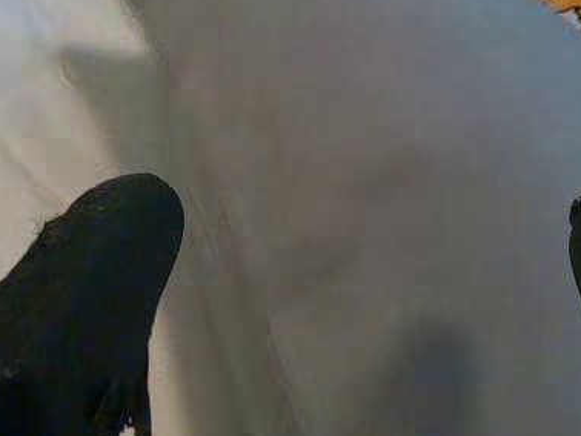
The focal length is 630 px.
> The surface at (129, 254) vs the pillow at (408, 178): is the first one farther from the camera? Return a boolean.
False
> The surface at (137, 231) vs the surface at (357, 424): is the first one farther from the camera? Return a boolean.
False
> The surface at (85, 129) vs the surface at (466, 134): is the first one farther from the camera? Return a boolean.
True
